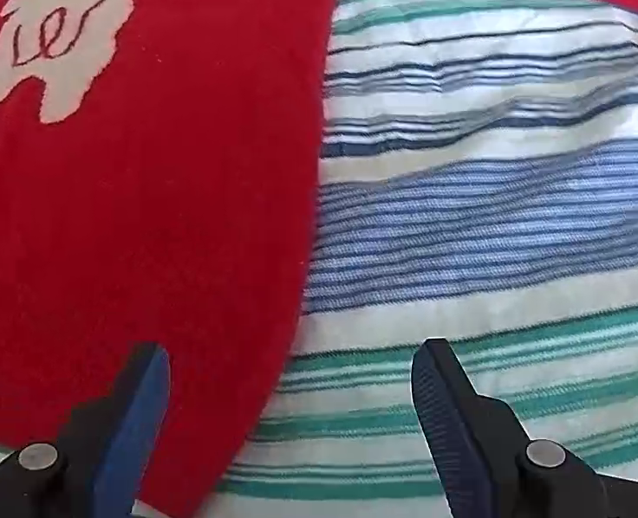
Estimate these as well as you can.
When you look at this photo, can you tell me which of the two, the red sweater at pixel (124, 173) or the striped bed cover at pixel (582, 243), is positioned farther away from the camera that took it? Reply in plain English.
It's the red sweater.
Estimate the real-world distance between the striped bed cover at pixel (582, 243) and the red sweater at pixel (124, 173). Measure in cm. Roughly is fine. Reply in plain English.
It comes to 18 centimetres.
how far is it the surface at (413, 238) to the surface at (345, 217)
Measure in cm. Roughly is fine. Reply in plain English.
approx 3 centimetres
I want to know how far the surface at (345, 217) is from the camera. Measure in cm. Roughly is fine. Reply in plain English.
The camera is 19 centimetres from the surface at (345, 217).
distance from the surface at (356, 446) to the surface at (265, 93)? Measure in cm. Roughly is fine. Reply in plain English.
My estimate is 15 centimetres.
